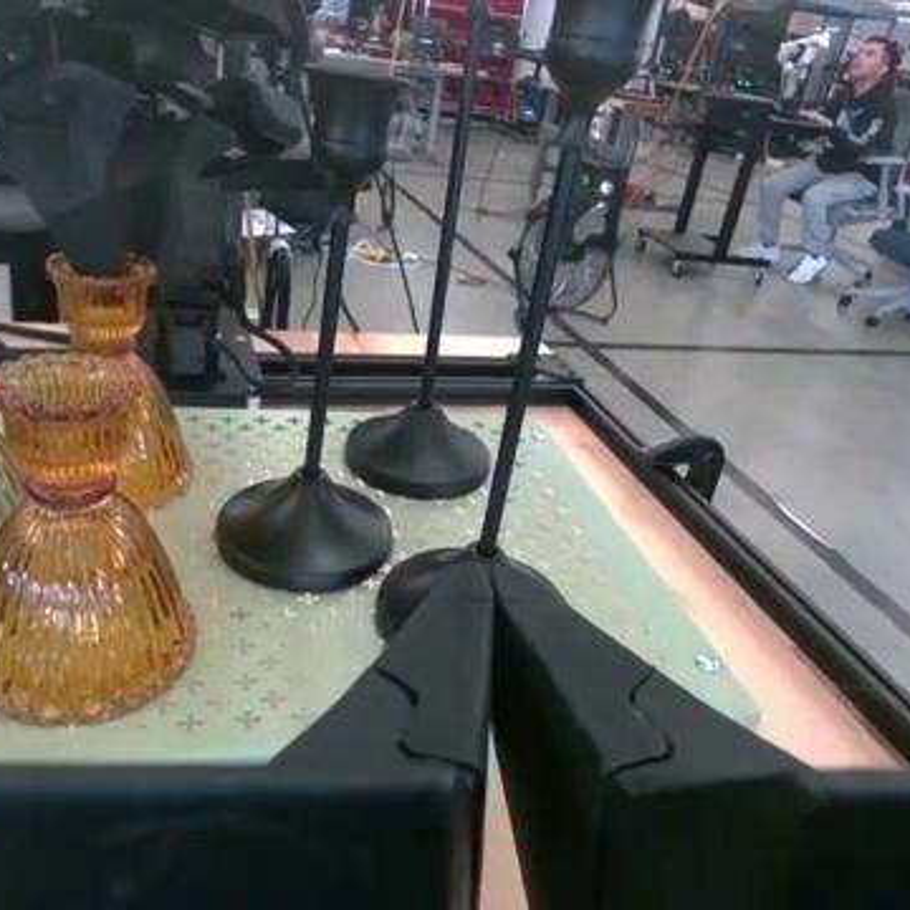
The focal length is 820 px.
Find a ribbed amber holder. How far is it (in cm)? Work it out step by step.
Pixel: (82, 623)
Edges: (71, 721), (104, 358)
Apparent size = √((104 − 71)² + (721 − 358)²) = 364 px
Physical size ≈ 10.0 cm
Distance = focal length × physical size / apparent size = 820 × 10.0 / 364 = 22.5 cm
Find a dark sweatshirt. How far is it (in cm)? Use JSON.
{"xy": [860, 115], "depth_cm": 501.1}
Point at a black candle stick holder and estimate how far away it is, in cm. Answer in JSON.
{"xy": [299, 532], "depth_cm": 29.5}
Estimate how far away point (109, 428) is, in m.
0.217
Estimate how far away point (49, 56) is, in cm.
27.6
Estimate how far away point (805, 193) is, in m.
5.160
